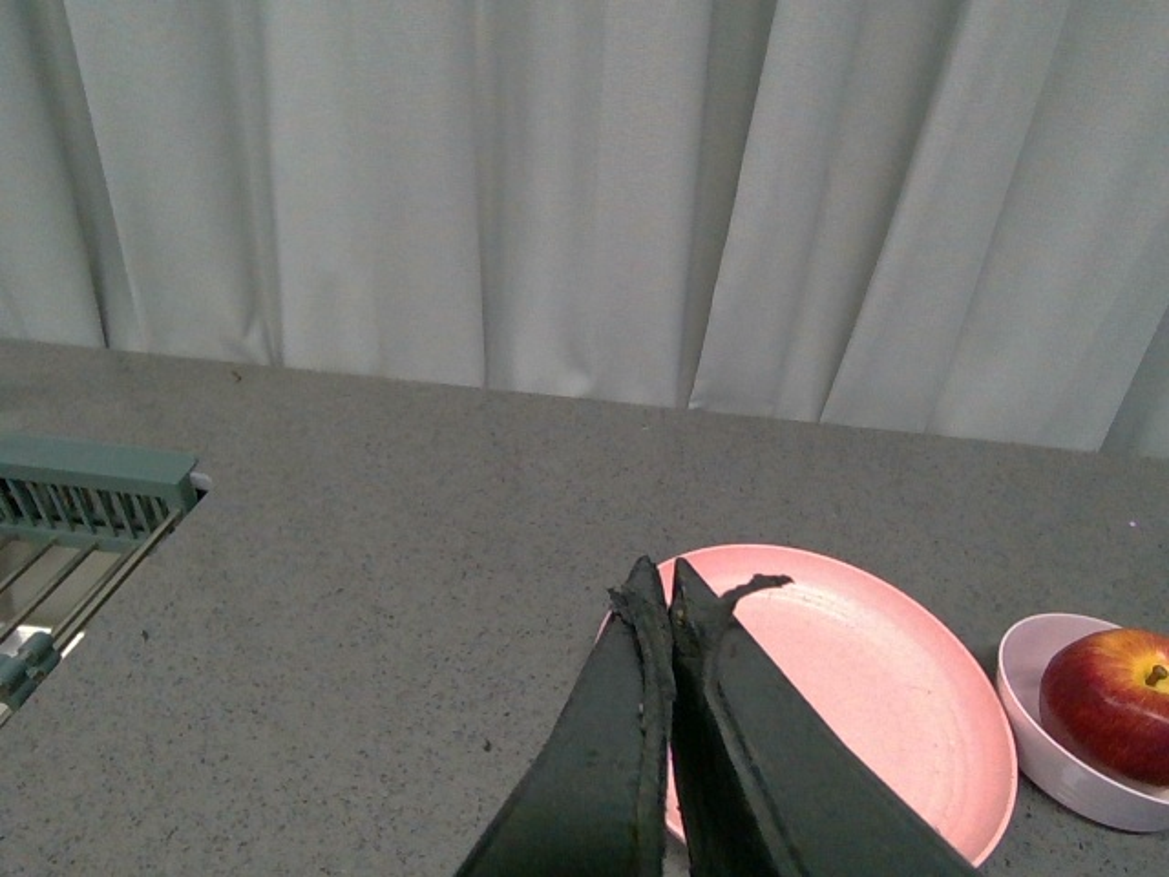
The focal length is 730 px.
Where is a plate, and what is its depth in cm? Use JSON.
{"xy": [883, 671], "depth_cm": 44.5}
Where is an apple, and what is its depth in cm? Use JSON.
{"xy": [1105, 684], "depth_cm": 36.9}
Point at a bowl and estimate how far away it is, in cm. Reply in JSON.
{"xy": [1109, 803], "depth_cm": 35.6}
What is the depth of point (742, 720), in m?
0.070
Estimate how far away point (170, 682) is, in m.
0.423
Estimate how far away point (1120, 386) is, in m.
0.656
